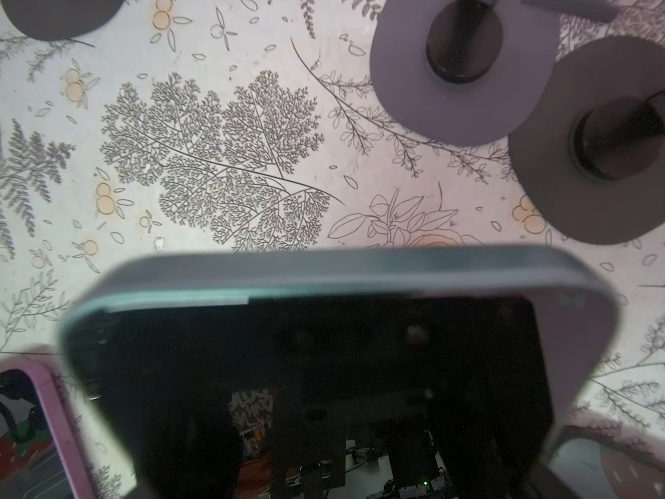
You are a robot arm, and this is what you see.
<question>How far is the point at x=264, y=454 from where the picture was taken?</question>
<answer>~0.071 m</answer>
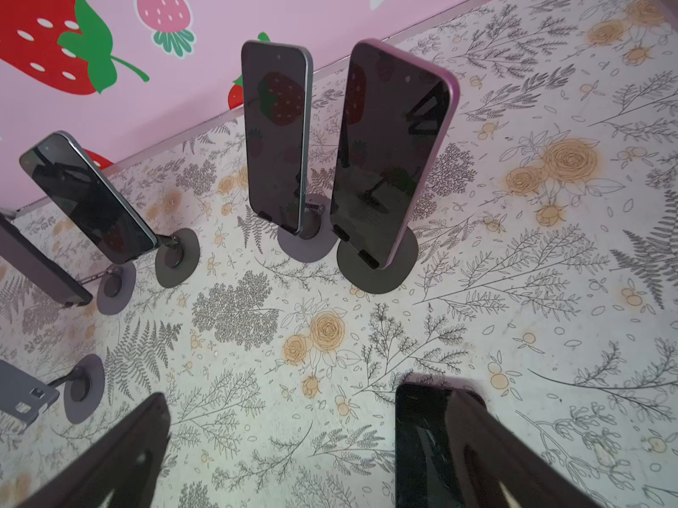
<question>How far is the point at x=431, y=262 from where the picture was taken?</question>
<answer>~0.301 m</answer>
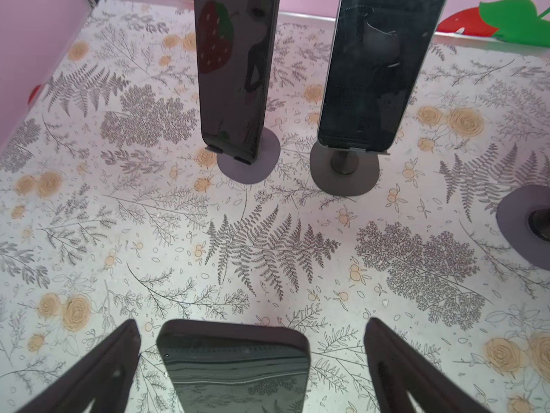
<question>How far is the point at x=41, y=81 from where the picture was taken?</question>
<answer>~0.405 m</answer>
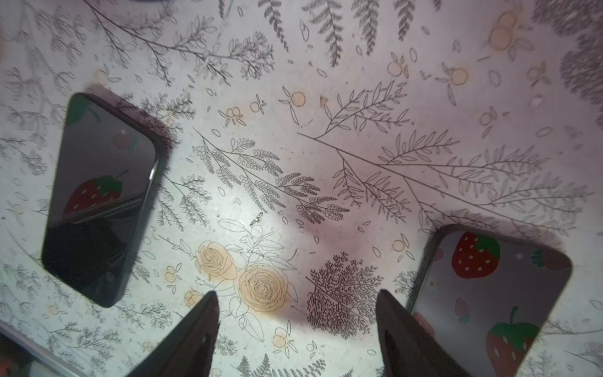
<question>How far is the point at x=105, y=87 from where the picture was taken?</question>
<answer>~0.145 m</answer>
